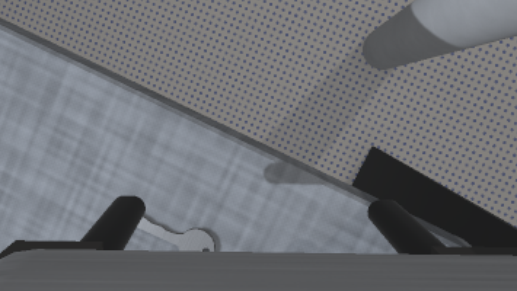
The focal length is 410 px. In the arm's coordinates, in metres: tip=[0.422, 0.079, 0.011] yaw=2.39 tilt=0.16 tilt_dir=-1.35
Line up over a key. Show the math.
Key: pixel (181, 239)
Spot straight below the gripper: (263, 184)
Error right in the picture: about -0.041 m
Error up in the picture: about -0.030 m
Picture right, in the arm's axes = (cos(yaw), sin(yaw)) = (cos(2.39), sin(2.39)) = (-0.731, 0.683)
Picture up, in the arm's axes = (-sin(yaw), cos(yaw)) = (-0.683, -0.731)
Move = error right * picture right + error up * picture up = -0.041 * (-0.731, 0.683) + (-0.030) * (-0.683, -0.731) = (0.050, -0.006) m
New position = tip + move = (0.422, 0.079) + (0.050, -0.006) = (0.472, 0.073) m
Length of the move = sqrt(0.050^2 + (-0.006)^2) = 0.050 m
Lined up before the move (within 0.02 m)? 0.050 >= 0.02, so no
